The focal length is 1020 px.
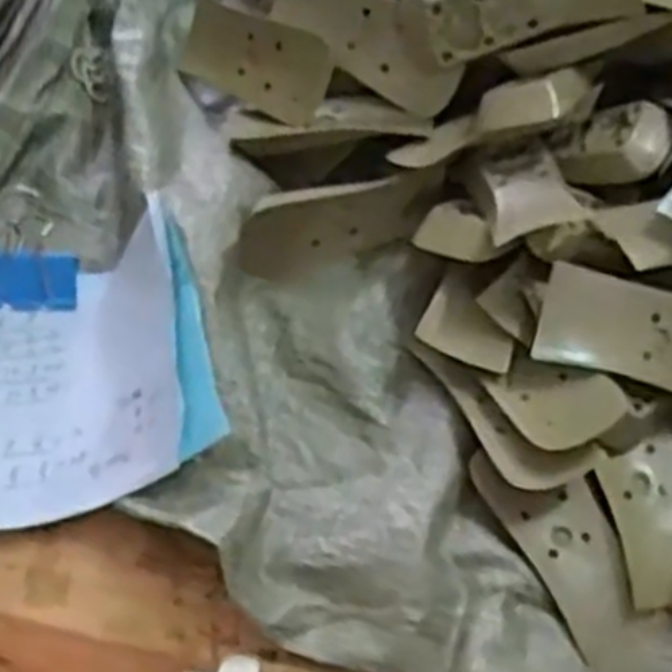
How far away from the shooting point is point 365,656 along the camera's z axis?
0.416 meters

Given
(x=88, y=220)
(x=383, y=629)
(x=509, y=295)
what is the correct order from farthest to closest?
1. (x=88, y=220)
2. (x=509, y=295)
3. (x=383, y=629)

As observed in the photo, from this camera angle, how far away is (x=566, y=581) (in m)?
0.439

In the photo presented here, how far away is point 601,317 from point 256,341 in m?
0.162

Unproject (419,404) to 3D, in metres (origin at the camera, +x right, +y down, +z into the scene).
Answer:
(0.040, 0.033, 0.486)

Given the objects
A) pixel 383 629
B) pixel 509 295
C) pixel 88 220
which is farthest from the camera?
pixel 88 220

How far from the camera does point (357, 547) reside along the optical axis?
1.426 ft

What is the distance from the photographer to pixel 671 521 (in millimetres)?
449

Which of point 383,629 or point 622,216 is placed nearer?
point 383,629

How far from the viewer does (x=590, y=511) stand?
0.454 metres

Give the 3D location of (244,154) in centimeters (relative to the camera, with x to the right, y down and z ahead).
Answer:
(-4.8, -9.4, 54.3)

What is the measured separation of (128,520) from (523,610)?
179 mm

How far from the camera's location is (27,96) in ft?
1.763

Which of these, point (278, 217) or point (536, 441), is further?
point (278, 217)

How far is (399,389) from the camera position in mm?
494

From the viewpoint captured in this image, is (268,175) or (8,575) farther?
(268,175)

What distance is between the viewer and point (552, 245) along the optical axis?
480 millimetres

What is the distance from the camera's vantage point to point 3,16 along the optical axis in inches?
21.52

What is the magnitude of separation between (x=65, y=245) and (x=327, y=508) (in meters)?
0.199

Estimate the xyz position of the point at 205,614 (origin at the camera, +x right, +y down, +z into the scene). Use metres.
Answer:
(-0.058, 0.123, 0.435)

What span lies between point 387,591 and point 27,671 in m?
0.160

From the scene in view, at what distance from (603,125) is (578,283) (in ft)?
0.341

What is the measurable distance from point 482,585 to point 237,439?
0.124 metres
